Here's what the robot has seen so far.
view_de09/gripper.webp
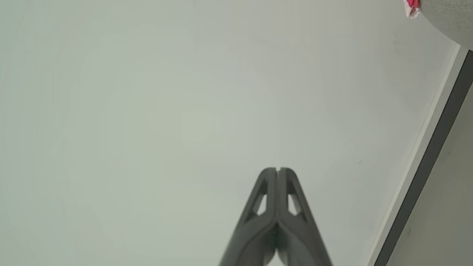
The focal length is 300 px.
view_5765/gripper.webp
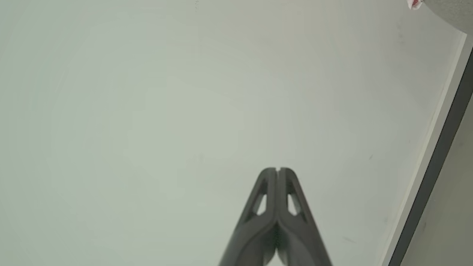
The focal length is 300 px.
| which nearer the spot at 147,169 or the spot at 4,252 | the spot at 147,169 |
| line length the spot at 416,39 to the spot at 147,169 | 66.7 cm |
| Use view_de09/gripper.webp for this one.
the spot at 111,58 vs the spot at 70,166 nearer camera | the spot at 111,58 |
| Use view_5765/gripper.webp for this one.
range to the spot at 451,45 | 56.4 cm |
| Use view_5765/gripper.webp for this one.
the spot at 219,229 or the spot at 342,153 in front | the spot at 342,153 |
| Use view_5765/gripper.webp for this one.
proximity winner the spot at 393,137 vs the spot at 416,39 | the spot at 416,39 |
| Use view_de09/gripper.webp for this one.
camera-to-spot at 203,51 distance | 61.2 cm |
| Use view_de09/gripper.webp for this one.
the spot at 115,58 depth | 63.1 cm |
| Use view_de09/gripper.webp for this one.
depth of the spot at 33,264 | 89.8 cm |
